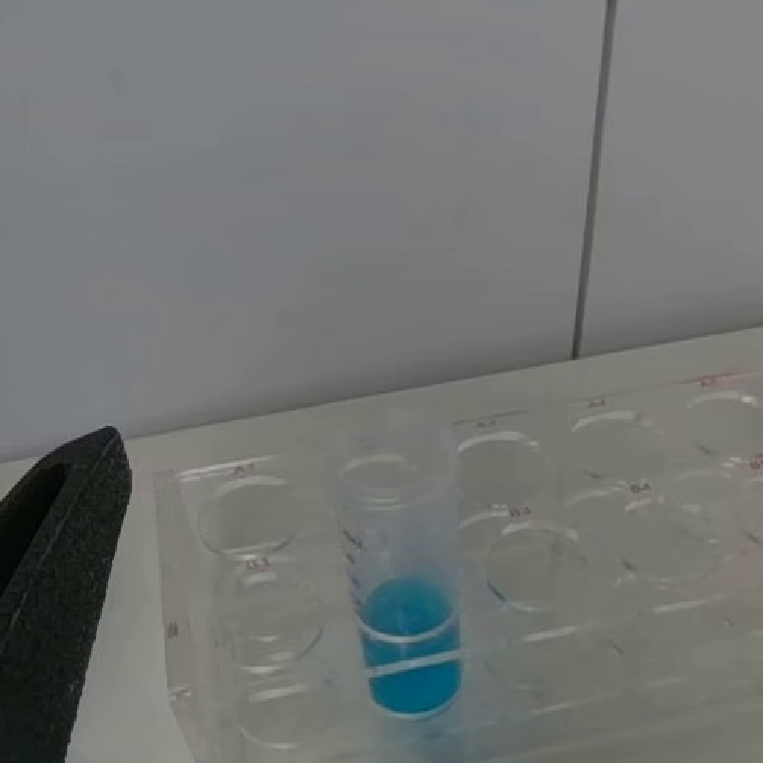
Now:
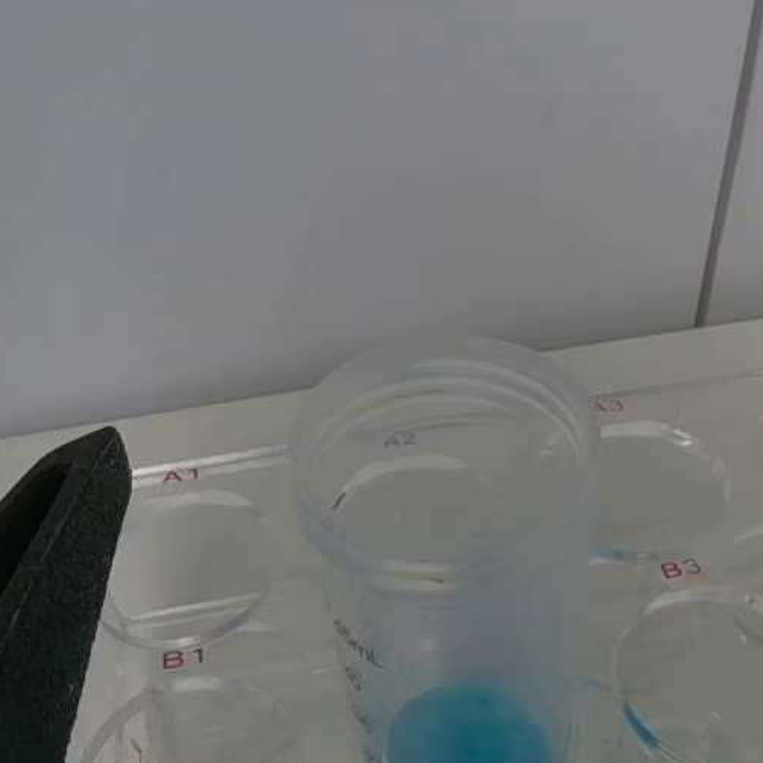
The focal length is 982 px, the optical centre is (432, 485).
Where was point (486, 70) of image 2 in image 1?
[429, 199]
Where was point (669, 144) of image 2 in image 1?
[550, 239]
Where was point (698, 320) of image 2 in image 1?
[574, 353]
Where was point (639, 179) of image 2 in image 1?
[531, 260]
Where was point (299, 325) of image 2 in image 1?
[305, 355]
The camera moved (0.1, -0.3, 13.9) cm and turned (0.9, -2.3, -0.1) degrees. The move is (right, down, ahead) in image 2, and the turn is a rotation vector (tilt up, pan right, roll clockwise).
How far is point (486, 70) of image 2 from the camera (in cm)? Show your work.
Same point in image 1: (429, 199)
Lens distortion: small
Corrected for the turn = (429, 199) rotated by (-0.9, 2.3, 0.1) degrees = (469, 215)
Disparity in y = 215 - 70 = 145 px
Pixels from centre = 215 - 485 = -270 px
Depth = (focal length × move down - pixels from centre × move ahead) / disparity = (982 × (-0.3) - (-270) × 13.9) / 145 = (-294.6 - (-3753)) / 145 = 3458.4 / 145 = 23.9 cm
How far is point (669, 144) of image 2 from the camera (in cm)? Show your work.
Same point in image 1: (550, 239)
Lens distortion: small
Corrected for the turn = (550, 239) rotated by (-0.9, 2.3, 0.1) degrees = (590, 254)
Disparity in y = 254 - 144 = 110 px
Pixels from centre = 254 - 485 = -231 px
Depth = (focal length × move down - pixels from centre × move ahead) / disparity = (982 × (-0.3) - (-231) × 13.9) / 110 = (-294.6 - (-3210.9)) / 110 = 2916.3 / 110 = 26.5 cm
